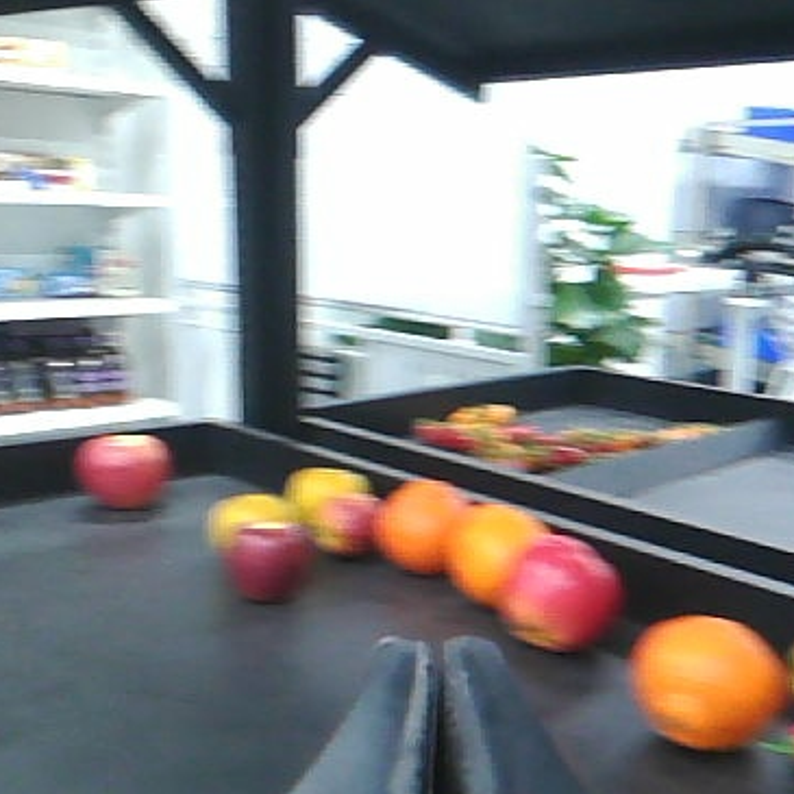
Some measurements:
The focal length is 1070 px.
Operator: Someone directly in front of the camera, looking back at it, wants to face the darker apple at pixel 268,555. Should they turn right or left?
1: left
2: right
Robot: 2: right
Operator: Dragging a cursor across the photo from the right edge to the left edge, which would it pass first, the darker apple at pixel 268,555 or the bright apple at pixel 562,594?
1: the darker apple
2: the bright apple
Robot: 2: the bright apple
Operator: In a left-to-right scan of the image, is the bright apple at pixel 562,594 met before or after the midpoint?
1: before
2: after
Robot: 2: after
